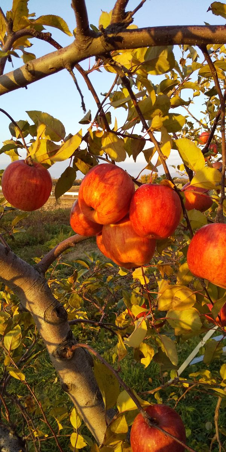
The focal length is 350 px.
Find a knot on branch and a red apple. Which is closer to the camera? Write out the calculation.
Knot on branch: pixel (65, 347), depth ≈ 63.8 cm
Red apple: pixel (106, 194), depth ≈ 45.8 cm
Comparison: 45.8 < 63.8
Answer: red apple
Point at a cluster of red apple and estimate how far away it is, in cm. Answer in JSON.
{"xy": [124, 214], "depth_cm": 49.7}
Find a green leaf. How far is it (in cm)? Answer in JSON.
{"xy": [106, 384], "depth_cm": 45.3}
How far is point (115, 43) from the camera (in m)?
0.355
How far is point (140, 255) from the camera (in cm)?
51.4
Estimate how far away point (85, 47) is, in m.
0.365
